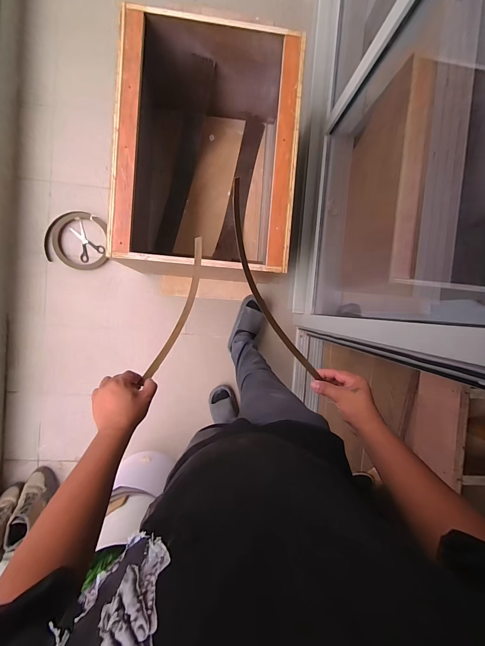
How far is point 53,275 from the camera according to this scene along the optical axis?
120.3 centimetres

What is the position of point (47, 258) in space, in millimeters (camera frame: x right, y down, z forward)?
(-802, -265, 1193)

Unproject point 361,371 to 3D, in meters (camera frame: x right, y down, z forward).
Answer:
(0.513, 0.206, 1.245)

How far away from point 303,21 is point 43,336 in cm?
168.8

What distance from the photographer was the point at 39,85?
1.104m

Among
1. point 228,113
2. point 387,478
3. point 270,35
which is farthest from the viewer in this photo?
point 228,113

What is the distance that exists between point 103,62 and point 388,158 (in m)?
1.178

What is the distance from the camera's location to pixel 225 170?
1.233 m

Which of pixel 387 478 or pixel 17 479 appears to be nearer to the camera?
pixel 387 478

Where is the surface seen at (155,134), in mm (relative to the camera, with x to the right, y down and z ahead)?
(-316, -690, 1061)

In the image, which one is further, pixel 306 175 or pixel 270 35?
pixel 306 175

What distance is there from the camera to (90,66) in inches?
44.94

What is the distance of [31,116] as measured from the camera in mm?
1107

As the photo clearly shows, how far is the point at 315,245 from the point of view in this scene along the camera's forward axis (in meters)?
1.098

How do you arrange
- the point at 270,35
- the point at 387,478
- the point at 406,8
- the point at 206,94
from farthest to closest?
the point at 206,94, the point at 270,35, the point at 406,8, the point at 387,478

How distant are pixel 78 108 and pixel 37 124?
0.175 metres

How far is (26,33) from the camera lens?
1.062m

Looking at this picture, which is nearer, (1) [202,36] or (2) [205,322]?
(1) [202,36]

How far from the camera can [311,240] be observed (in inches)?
43.97

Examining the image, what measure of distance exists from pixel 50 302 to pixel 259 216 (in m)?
0.960

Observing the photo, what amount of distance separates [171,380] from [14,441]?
717mm

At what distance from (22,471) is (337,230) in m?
1.642

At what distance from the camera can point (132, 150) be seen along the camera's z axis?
0.826 metres
